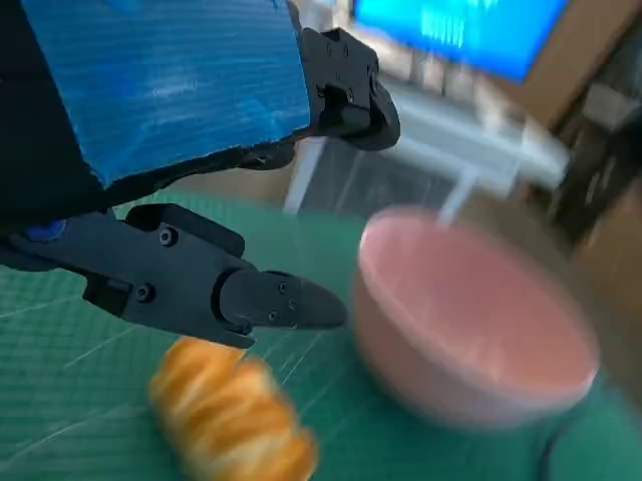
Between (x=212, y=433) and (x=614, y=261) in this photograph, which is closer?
(x=212, y=433)

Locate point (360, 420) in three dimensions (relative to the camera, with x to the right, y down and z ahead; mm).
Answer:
(29, 125, 276)

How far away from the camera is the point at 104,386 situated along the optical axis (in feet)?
0.77

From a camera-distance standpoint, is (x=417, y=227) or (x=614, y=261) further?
(x=614, y=261)

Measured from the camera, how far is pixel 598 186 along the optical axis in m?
2.56

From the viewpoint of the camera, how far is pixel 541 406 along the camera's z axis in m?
0.23

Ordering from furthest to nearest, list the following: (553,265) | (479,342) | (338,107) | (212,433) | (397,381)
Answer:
(553,265) → (479,342) → (397,381) → (212,433) → (338,107)

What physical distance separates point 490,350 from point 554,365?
6.1 centimetres

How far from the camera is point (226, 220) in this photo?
407 mm

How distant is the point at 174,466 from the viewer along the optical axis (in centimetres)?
21.3

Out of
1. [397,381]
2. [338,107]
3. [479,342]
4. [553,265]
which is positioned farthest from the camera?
[553,265]

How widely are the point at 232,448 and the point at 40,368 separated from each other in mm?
131

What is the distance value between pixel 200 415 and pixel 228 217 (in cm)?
24.3

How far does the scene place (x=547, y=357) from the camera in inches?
12.06

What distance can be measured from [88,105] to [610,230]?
294.8 centimetres

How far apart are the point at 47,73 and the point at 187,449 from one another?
0.20 m

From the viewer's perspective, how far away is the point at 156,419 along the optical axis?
9.00 inches

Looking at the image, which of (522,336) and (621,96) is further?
(621,96)

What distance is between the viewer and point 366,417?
11.03 inches

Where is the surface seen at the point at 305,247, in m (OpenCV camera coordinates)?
(-0.015, 0.004, 0.420)

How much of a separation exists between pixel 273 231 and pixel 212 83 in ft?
1.19

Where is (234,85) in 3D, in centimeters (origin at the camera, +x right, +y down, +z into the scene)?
(-1.4, -2.6, 6.5)

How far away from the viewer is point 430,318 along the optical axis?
379 mm
